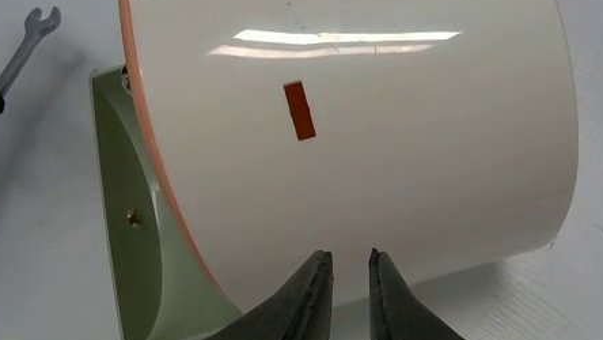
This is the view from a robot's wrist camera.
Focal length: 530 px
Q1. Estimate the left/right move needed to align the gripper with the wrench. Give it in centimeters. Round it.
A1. left 28 centimeters

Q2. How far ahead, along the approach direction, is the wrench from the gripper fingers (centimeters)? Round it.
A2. approx. 32 centimeters

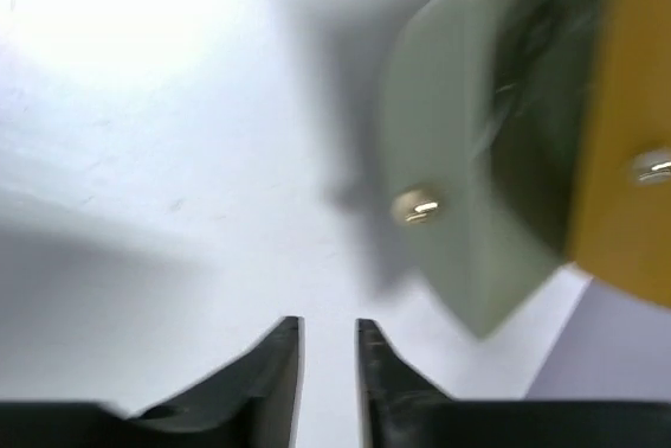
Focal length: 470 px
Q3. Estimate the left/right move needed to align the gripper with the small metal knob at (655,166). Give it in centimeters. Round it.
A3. right 17 centimeters

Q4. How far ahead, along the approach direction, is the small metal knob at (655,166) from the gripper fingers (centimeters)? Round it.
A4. approx. 13 centimeters

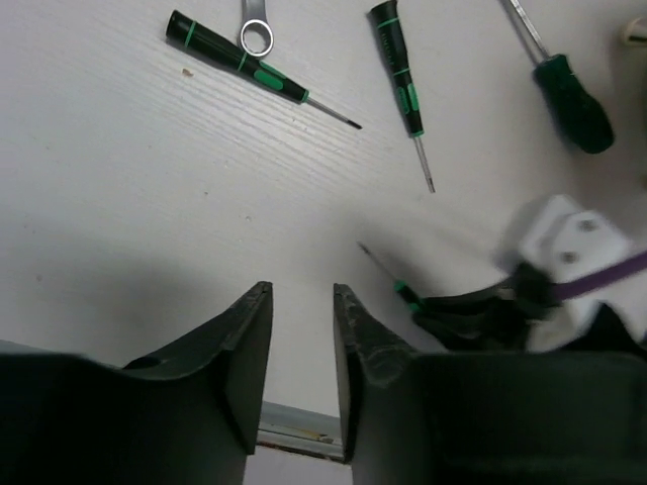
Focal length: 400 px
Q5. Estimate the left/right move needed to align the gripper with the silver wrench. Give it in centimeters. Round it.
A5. left 4 centimeters

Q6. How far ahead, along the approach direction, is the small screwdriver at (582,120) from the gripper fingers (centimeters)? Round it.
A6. approx. 22 centimeters

